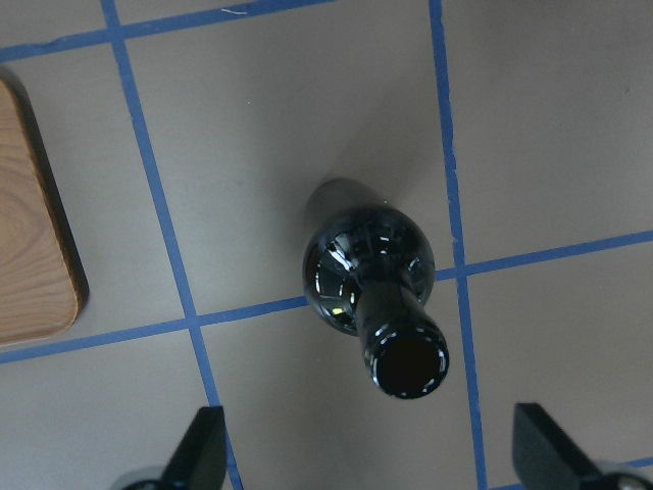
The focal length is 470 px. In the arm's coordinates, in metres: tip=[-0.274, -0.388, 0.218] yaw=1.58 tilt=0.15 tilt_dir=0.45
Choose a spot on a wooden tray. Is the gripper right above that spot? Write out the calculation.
Wooden tray: at (42, 283)
Where the gripper would land: (344, 322)
Gap right in the picture ≈ -0.239 m
Gap up in the picture ≈ -0.027 m, after correcting for the viewing angle (in raw pixels, the point is above the landing spot)
Picture right, in the arm's axes = (cos(yaw), sin(yaw)) = (cos(1.58), sin(1.58)) = (-0.009, 1.000)
Picture up, in the arm's axes = (-sin(yaw), cos(yaw)) = (-1.000, -0.009)
Move = gap right * picture right + gap up * picture up = -0.239 * (-0.009, 1.000) + (-0.027) * (-1.000, -0.009) = (0.029, -0.239) m
Goal = tip + move = (-0.274, -0.388) + (0.029, -0.239) = (-0.245, -0.627) m
Length of the move = sqrt(0.029^2 + (-0.239)^2) = 0.241 m
Lined up (within 0.02 m)? 0.241 >= 0.02, so no
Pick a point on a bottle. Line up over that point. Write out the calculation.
Bottle: at (368, 259)
Where the gripper would land: (344, 322)
Gap right in the picture ≈ 0.012 m
Gap up in the picture ≈ 0.032 m
Picture right, in the arm's axes = (cos(yaw), sin(yaw)) = (cos(1.58), sin(1.58)) = (-0.009, 1.000)
Picture up, in the arm's axes = (-sin(yaw), cos(yaw)) = (-1.000, -0.009)
Move = gap right * picture right + gap up * picture up = 0.012 * (-0.009, 1.000) + 0.032 * (-1.000, -0.009) = (-0.032, 0.012) m
Goal = tip + move = (-0.274, -0.388) + (-0.032, 0.012) = (-0.306, -0.376) m
Length of the move = sqrt((-0.032)^2 + 0.012^2) = 0.034 m
Already lined up (within 0.02 m)? 0.034 >= 0.02, so no
